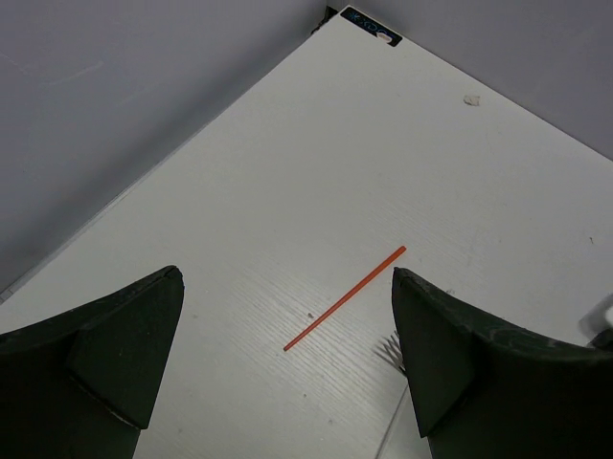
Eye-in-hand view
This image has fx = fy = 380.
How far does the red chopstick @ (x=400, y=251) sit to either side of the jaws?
For the red chopstick @ (x=400, y=251): 5.0 in to the right.
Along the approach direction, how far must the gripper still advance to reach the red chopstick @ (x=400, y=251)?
7.5 in more.
